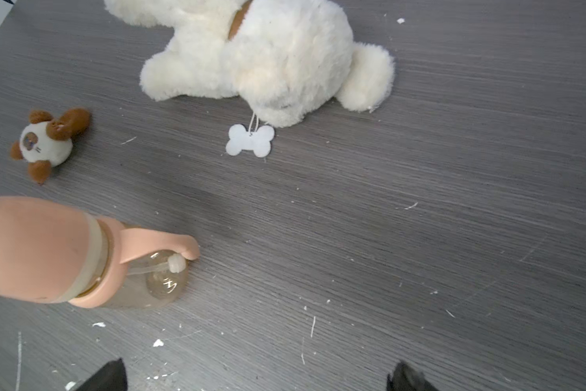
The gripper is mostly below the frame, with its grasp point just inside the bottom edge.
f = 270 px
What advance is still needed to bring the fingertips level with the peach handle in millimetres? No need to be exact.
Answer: approx. 98 mm
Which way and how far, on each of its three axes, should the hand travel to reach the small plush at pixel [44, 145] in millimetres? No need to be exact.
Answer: left 284 mm / up 21 mm / forward 278 mm
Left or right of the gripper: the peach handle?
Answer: left
